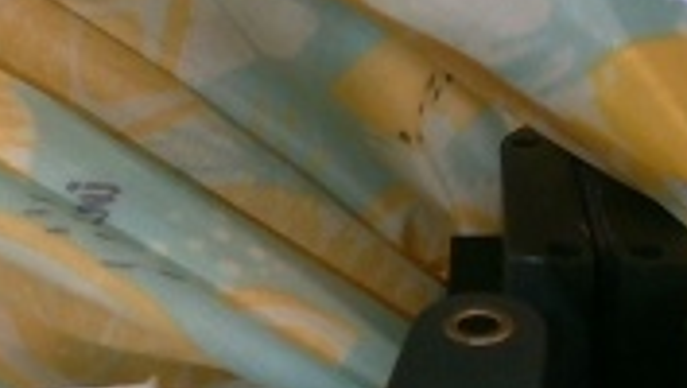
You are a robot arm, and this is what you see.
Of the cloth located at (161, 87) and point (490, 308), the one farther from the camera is the cloth located at (161, 87).
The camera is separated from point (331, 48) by 0.10 m.
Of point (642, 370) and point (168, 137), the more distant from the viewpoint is point (168, 137).
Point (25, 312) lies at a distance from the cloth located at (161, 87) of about 0.03 m.
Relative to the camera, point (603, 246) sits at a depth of 0.08 m.
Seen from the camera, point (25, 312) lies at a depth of 0.10 m.
